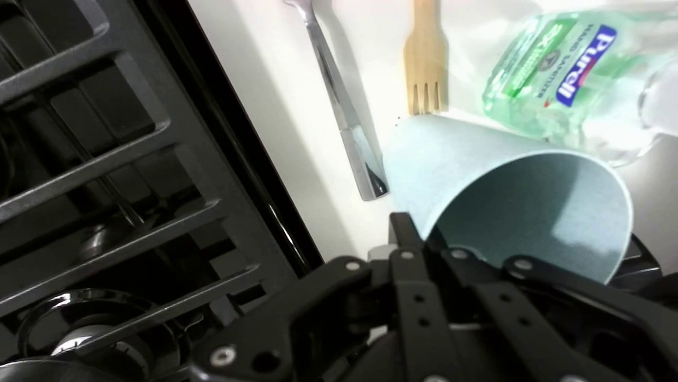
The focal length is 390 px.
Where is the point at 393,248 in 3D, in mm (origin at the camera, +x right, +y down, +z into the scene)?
(19, 20, 142)

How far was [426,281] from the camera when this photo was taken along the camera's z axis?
0.350 ft

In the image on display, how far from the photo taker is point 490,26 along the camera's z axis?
0.242m

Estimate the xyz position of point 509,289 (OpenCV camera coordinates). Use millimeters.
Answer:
(44, 25, 101)

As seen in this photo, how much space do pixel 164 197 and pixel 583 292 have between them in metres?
0.249

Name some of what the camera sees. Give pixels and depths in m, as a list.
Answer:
- steel fork (334, 90): 0.240 m
- wooden fork (427, 63): 0.244 m
- stove (233, 127): 0.246 m

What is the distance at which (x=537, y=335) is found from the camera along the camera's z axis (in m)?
0.083

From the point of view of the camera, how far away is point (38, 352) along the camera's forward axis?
32.7cm

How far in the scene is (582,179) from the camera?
0.167 m

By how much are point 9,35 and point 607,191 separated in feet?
1.039

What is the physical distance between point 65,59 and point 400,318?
19.9 cm

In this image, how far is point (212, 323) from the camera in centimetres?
33.7

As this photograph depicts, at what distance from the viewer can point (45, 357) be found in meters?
0.260

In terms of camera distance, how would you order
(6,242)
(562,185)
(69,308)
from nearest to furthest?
(562,185) → (6,242) → (69,308)

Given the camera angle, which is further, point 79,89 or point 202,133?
point 79,89

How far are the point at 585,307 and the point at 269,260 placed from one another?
187 mm

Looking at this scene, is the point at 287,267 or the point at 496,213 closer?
the point at 496,213

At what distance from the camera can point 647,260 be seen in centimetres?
27.6
